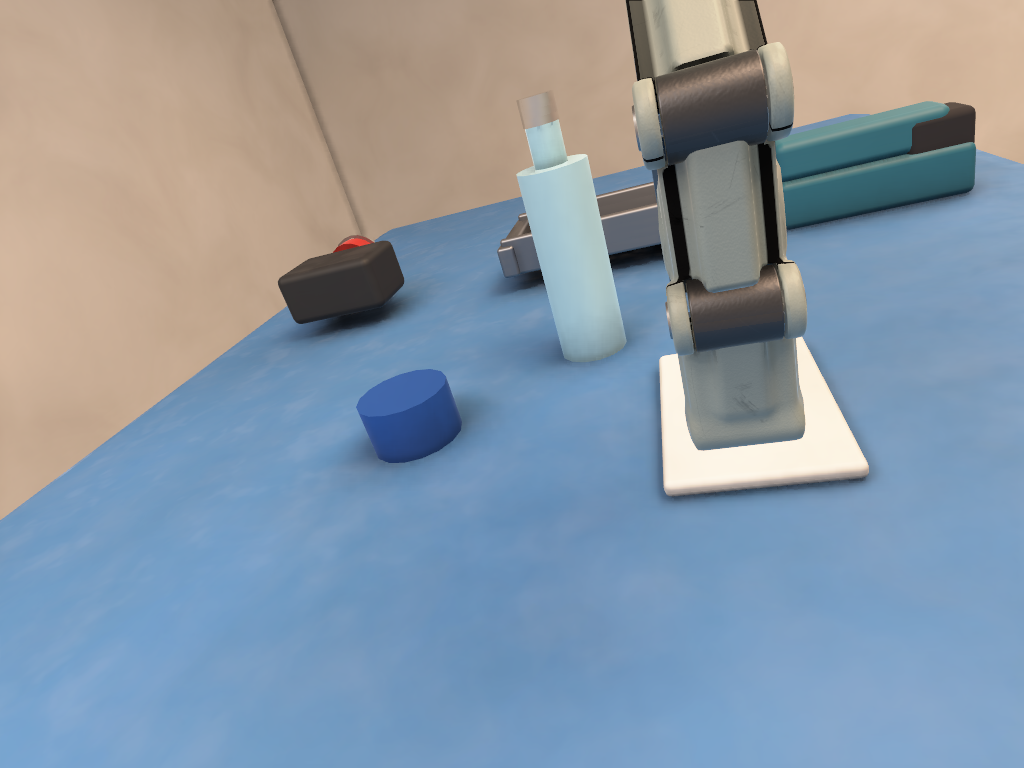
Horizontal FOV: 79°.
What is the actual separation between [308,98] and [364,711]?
10.465ft

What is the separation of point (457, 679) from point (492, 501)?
12.3cm

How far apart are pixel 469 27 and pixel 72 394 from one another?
6.963 ft

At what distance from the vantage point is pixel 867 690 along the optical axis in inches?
8.62

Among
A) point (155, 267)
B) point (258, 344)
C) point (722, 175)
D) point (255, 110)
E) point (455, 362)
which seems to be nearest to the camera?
point (722, 175)

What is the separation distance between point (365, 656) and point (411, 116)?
297.7cm

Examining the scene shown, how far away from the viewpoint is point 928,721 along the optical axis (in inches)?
8.07

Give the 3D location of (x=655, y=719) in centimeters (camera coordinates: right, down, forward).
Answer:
(5.3, 12.4, 23.1)

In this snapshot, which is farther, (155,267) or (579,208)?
(155,267)

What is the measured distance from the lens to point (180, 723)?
0.956 feet

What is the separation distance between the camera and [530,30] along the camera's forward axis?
104.48 inches

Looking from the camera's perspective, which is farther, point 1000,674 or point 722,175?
point 1000,674

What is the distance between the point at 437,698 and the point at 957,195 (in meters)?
0.679

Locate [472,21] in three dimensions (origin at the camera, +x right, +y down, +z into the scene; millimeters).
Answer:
(-169, -1552, 2677)

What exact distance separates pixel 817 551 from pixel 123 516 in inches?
19.59

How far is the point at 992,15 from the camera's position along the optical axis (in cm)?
235.6

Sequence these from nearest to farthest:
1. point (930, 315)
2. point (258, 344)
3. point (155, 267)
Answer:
1. point (930, 315)
2. point (258, 344)
3. point (155, 267)

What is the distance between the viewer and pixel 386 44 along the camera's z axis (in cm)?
278.1

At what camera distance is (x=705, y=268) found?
0.123 m

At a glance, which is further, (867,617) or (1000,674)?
(867,617)

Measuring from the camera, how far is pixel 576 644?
27.0 cm

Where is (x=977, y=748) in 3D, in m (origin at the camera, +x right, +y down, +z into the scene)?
(0.145, 0.113, 0.194)

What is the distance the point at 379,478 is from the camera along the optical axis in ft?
1.447
